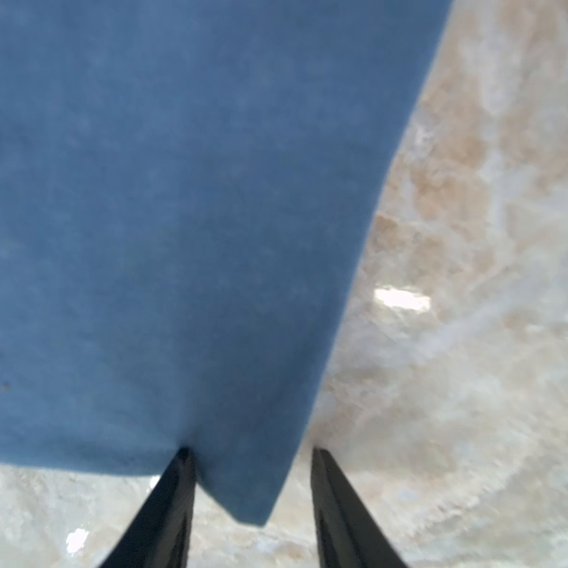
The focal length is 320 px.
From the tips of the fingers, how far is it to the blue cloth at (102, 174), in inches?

3.3

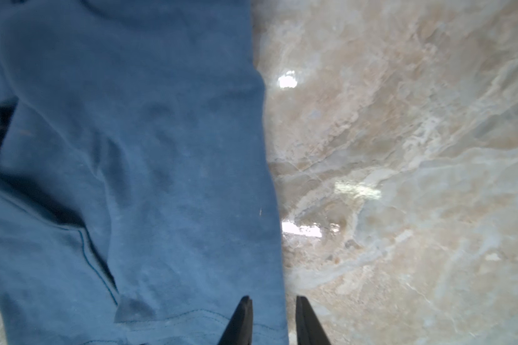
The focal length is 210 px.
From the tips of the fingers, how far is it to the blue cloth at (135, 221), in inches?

3.8

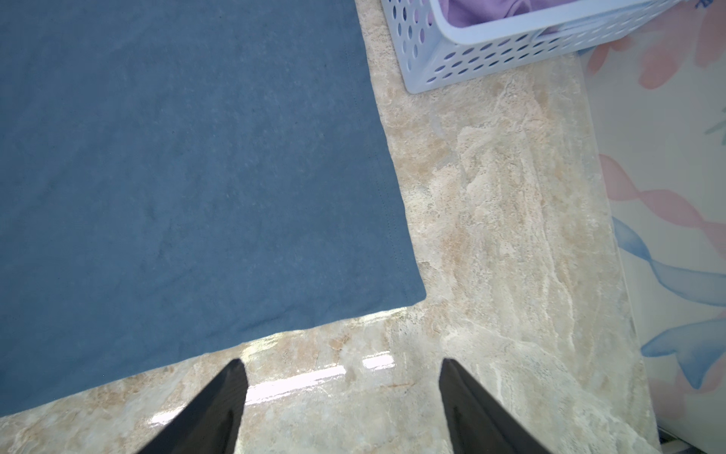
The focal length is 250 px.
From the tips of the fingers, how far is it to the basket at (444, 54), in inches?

7.7

